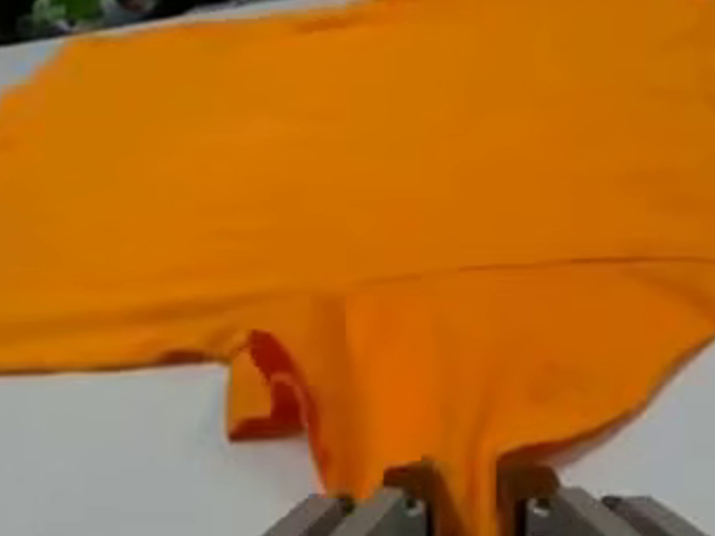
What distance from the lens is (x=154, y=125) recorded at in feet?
1.70

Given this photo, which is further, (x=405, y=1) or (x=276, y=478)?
(x=405, y=1)

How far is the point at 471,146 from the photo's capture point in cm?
39.4

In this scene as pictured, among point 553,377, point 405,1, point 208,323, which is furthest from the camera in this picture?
point 405,1

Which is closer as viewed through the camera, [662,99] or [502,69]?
[662,99]

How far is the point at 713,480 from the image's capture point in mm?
211

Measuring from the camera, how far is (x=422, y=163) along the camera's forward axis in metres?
0.39

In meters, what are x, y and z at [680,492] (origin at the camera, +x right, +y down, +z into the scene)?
(0.093, 0.065, 0.211)

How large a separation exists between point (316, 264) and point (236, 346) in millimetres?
56

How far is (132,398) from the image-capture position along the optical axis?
30.2 centimetres

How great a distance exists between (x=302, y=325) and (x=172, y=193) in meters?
0.17

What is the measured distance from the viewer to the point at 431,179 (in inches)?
14.82

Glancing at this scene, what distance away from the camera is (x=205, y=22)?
0.67 m

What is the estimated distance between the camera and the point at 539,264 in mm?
300

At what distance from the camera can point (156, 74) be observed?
0.60 m

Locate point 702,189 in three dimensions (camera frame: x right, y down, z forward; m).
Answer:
(0.147, -0.034, 0.316)

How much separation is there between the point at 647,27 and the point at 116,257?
0.34 m

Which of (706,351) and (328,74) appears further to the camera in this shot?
(328,74)

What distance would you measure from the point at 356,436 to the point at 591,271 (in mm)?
112

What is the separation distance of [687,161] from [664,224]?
51 mm

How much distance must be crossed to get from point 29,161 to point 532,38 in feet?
1.10

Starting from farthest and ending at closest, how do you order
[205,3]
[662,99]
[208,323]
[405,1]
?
[205,3]
[405,1]
[662,99]
[208,323]

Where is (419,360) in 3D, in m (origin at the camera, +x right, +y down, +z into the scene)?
(0.022, 0.033, 0.272)
